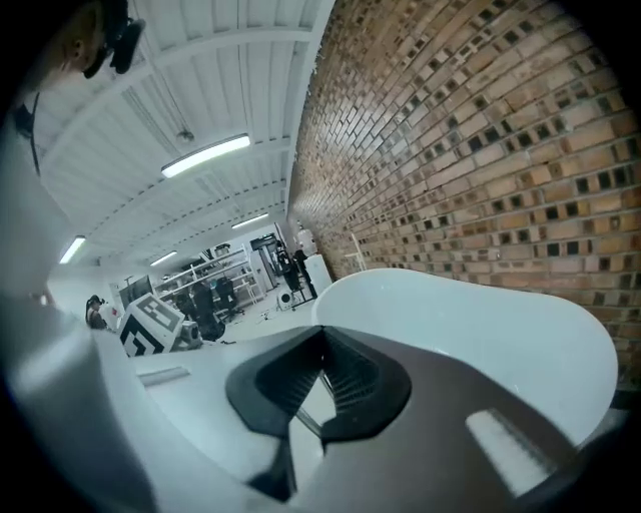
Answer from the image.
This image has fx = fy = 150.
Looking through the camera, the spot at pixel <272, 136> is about 2.1m away.
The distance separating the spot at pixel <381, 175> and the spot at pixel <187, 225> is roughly 5.1m.
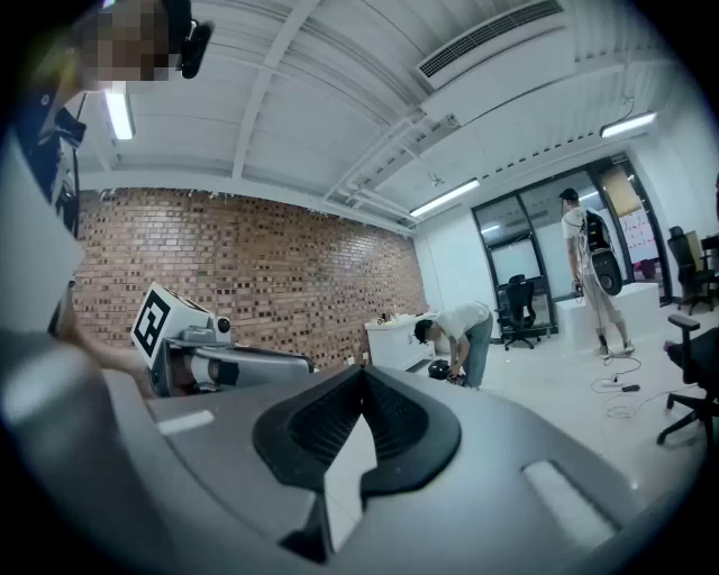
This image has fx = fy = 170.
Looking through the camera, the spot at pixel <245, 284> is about 1.5m away.
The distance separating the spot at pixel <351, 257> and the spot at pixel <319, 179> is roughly 1.2m.
